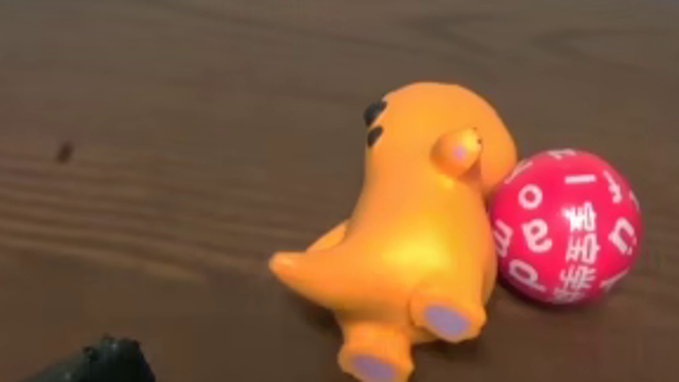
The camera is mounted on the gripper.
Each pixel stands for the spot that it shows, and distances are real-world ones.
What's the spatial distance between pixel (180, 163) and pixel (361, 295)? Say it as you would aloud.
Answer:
seventeen centimetres
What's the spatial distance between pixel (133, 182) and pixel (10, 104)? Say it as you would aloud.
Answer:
ten centimetres
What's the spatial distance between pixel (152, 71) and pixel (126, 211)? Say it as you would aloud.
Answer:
twelve centimetres
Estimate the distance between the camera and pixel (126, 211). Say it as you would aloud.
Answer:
thirty-seven centimetres
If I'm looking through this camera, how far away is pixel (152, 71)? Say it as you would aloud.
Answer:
forty-seven centimetres
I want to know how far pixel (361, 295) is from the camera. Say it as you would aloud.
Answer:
twenty-six centimetres
